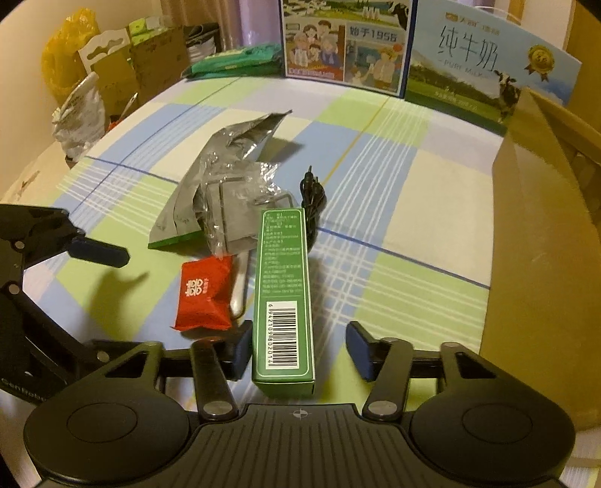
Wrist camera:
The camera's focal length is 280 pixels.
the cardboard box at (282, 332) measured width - 3.0 cm
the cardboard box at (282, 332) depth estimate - 13.8 cm
